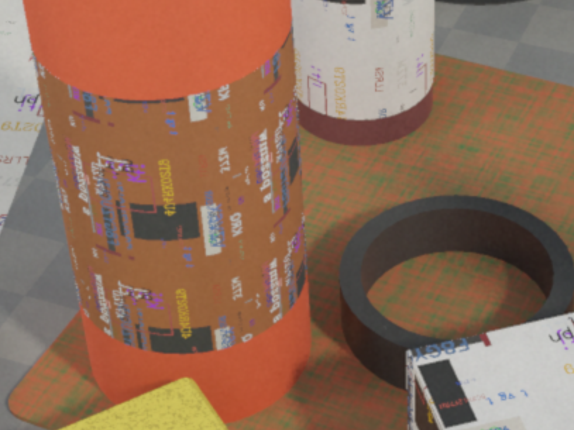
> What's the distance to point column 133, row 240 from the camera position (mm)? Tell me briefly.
Estimated at 570 mm.
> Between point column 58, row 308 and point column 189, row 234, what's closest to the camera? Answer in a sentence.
Point column 189, row 234 is nearer.
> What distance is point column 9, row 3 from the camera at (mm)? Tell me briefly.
858 mm, roughly.
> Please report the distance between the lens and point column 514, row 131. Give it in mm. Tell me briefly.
Somewhere near 755 mm.
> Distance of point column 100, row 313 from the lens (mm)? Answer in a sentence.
I'd say 608 mm.
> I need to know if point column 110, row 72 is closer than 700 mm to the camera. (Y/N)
Y
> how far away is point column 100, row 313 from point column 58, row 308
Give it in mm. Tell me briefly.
~83 mm
